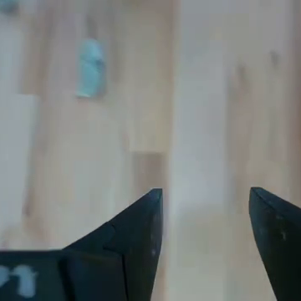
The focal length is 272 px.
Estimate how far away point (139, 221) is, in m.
0.075
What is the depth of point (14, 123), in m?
0.250
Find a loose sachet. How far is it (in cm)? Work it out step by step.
Position in the image: (90, 69)
Endpoints: (90, 97), (94, 39)
Span in pixels = sqrt((94 - 90)^2 + (97 - 39)^2) = 58 px
Actual span: about 5.3 cm
Distance from the camera = focal length * actual span / span in pixels = 272 * 5.3 / 58 = 24.9 cm
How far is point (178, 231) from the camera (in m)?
0.203
